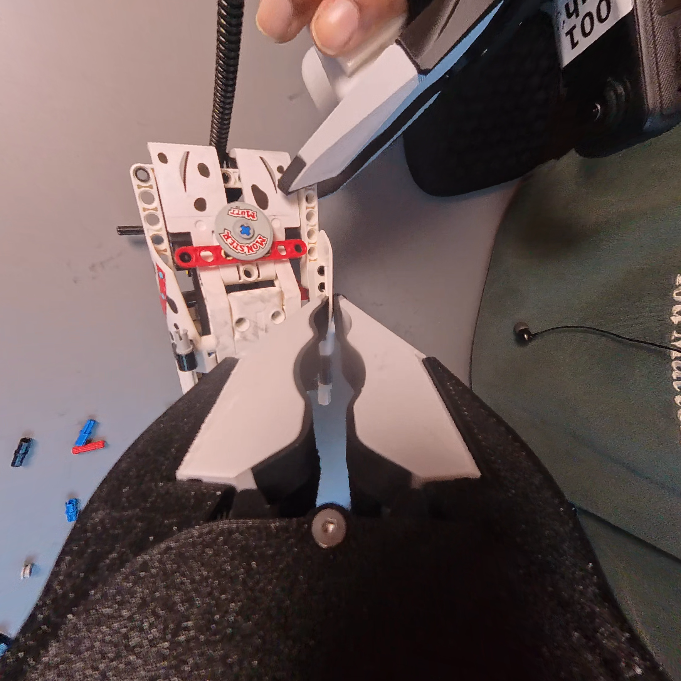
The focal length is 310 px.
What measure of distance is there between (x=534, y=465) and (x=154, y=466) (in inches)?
3.18

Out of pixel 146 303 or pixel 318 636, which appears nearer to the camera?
pixel 318 636

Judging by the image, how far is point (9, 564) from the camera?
0.634 ft

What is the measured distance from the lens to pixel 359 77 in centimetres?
11.6

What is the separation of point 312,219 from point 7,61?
14.7 centimetres

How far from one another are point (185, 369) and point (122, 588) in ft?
0.277

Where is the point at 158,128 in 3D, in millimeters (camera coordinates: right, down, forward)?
(-99, -114, 163)

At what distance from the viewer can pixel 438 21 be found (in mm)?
101

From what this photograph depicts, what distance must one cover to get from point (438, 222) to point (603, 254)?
141 millimetres

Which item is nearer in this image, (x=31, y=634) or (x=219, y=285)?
(x=31, y=634)

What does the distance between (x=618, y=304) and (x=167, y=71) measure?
1.157ft

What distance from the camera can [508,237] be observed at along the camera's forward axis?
0.330 m

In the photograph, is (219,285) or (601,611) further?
(219,285)

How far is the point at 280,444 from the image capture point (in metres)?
0.070

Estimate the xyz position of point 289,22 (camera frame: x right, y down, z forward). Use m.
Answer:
(-0.019, -0.116, 0.110)

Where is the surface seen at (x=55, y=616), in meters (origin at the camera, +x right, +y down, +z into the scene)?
(-0.042, 0.040, 0.046)

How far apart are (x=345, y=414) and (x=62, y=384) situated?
213 millimetres

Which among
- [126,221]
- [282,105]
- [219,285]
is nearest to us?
[219,285]

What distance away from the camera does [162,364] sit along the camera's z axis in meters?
0.203

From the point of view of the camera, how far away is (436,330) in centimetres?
33.5

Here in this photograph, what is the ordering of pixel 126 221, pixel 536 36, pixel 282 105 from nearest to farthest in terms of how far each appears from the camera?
pixel 126 221 < pixel 282 105 < pixel 536 36

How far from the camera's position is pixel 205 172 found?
124mm

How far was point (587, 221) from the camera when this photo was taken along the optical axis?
0.917 ft
